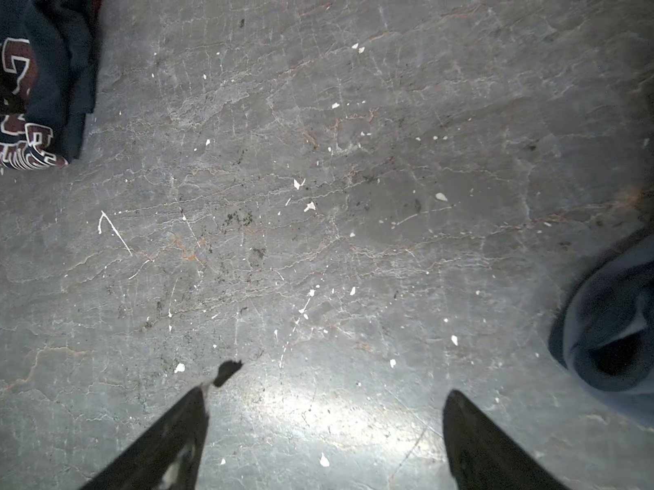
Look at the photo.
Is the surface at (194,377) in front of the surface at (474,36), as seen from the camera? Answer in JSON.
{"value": false}
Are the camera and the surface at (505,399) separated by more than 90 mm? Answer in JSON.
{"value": true}
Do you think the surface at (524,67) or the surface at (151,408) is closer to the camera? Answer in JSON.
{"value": "surface at (524,67)"}
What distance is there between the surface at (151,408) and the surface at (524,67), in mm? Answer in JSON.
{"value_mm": 439}
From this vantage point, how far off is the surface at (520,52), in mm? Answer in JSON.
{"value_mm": 211}
